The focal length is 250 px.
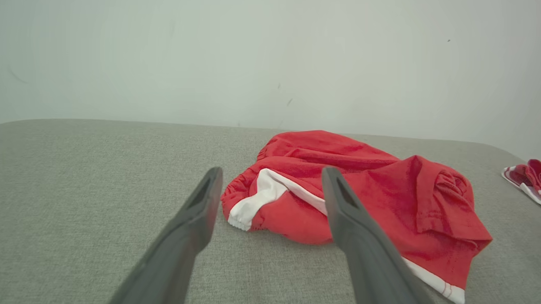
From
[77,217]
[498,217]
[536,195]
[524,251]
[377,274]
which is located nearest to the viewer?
[377,274]

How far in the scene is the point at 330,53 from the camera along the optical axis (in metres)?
0.56

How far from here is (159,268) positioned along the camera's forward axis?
0.06 meters

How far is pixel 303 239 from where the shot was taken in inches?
8.36

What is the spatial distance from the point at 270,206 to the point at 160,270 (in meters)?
0.15

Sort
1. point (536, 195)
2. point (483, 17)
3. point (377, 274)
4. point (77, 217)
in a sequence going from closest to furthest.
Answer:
point (377, 274) < point (77, 217) < point (536, 195) < point (483, 17)

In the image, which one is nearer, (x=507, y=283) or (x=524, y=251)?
(x=507, y=283)

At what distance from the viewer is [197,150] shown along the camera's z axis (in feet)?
1.10

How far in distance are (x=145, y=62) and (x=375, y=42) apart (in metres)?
0.51

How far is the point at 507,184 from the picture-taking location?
0.39 m

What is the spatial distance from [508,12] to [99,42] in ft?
3.06

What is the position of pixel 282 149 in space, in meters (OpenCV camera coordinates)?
(0.014, -0.003, 0.301)

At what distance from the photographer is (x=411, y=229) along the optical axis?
231 millimetres

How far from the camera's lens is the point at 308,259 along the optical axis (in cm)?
21.4

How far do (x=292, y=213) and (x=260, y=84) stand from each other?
0.41 meters

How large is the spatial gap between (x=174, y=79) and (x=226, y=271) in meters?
0.45

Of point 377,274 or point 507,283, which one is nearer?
point 377,274

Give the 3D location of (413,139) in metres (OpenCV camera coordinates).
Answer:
(0.290, -0.025, 0.508)

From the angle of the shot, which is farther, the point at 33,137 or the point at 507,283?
the point at 33,137

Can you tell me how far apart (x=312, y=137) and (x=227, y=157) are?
0.11 m

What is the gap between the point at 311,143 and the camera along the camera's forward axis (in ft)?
1.06

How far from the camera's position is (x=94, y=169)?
10.89 inches

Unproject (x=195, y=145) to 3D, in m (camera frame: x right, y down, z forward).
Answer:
(-0.105, -0.010, 0.349)
